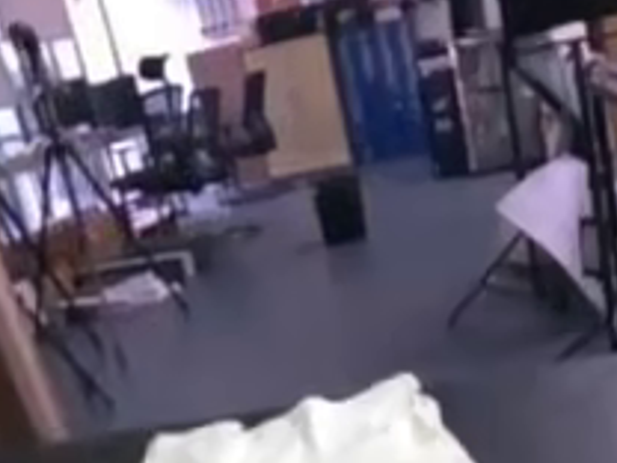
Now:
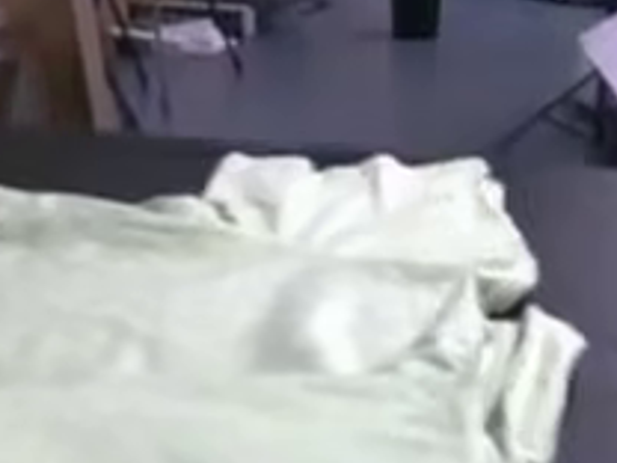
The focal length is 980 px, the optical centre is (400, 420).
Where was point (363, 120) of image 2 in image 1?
[312, 333]
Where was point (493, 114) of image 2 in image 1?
[434, 296]
